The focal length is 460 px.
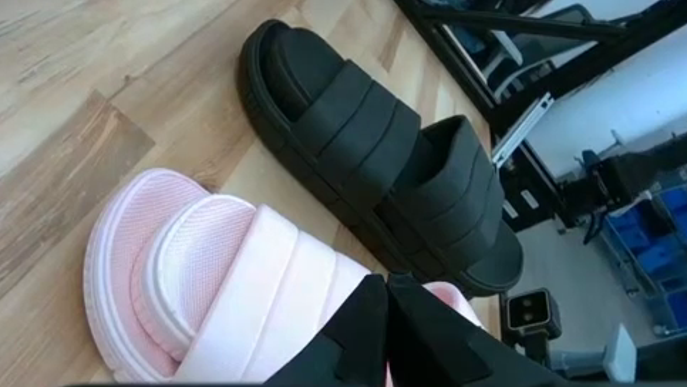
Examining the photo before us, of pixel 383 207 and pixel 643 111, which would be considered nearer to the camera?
pixel 383 207

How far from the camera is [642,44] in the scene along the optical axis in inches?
27.13

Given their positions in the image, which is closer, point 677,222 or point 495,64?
point 495,64

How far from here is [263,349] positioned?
188mm

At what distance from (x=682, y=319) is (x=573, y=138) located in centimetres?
196.1

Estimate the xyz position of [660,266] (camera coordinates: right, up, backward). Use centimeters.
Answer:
(293.5, -67.9, -422.3)

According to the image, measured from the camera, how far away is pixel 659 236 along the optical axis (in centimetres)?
422.5

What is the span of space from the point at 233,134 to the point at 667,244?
16.239ft

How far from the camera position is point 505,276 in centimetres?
38.6

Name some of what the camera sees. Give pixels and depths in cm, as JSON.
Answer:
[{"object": "pink slide", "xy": [215, 293], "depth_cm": 19.1}]

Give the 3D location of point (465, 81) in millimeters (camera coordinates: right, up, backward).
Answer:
(206, 188, -788)

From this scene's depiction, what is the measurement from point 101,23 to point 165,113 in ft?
0.20

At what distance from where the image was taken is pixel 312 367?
0.202 ft

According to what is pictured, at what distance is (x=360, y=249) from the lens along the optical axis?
14.11 inches

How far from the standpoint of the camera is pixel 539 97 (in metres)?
0.77

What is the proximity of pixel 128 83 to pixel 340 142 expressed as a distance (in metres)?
0.14

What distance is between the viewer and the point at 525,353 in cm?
46.0

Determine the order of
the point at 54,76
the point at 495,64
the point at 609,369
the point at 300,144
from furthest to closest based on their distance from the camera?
the point at 609,369 → the point at 495,64 → the point at 300,144 → the point at 54,76
